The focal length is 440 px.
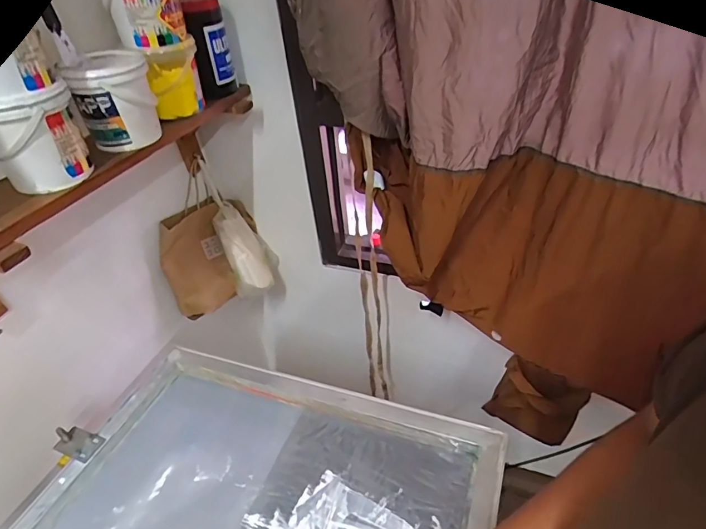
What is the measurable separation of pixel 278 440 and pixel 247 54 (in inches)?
29.82

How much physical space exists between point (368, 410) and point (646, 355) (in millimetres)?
494

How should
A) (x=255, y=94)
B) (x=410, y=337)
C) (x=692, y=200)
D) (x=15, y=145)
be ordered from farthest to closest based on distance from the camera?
(x=410, y=337)
(x=255, y=94)
(x=692, y=200)
(x=15, y=145)

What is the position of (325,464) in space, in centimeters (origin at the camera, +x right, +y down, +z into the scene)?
(-4.3, 31.4, 69.2)

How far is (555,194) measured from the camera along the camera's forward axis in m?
0.77

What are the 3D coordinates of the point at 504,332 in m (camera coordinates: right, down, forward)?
(0.331, 0.149, 0.963)

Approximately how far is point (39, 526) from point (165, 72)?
744 millimetres

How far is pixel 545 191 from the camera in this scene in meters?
0.78

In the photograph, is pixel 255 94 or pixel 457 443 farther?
pixel 255 94

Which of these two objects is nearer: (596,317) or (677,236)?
(677,236)

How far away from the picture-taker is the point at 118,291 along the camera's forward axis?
0.98 m

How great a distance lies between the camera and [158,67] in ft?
2.48

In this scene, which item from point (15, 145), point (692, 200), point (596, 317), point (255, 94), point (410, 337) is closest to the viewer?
point (15, 145)

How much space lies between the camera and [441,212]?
777 millimetres

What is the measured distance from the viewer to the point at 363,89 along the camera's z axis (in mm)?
774

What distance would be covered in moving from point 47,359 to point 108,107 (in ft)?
1.67

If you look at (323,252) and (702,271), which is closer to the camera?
(702,271)

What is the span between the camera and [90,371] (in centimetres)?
94.4

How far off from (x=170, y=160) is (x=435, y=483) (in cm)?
88.2

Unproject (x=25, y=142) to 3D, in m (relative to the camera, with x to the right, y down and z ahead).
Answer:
(-0.423, -0.158, 0.576)

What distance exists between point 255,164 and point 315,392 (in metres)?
0.60

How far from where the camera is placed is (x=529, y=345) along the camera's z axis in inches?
35.64

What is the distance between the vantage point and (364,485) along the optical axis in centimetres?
66.1
